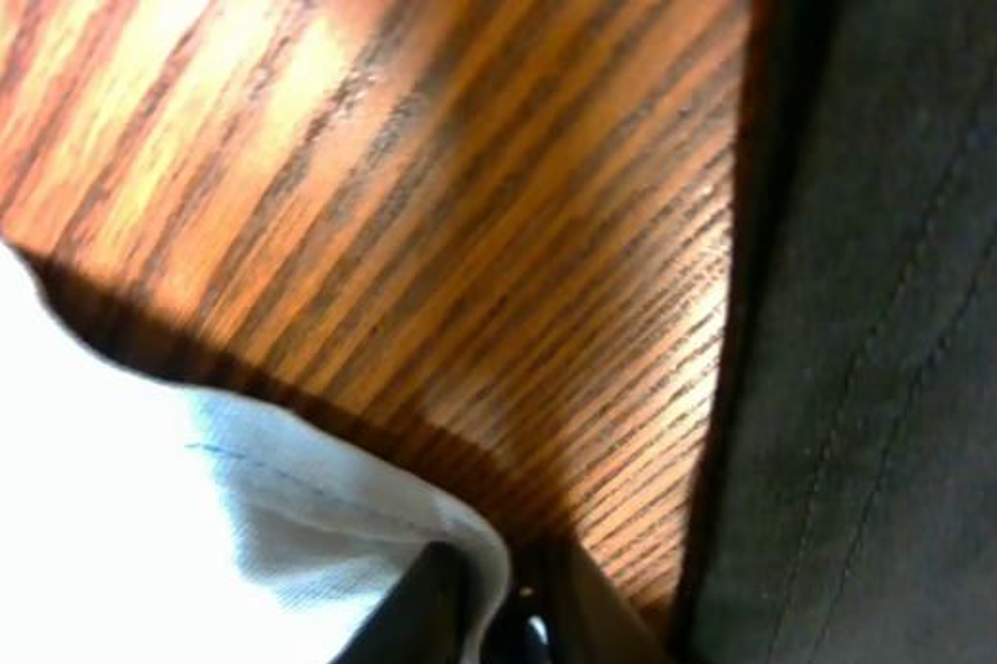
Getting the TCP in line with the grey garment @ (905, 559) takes 6.2 cm to the right and 0.2 cm up.
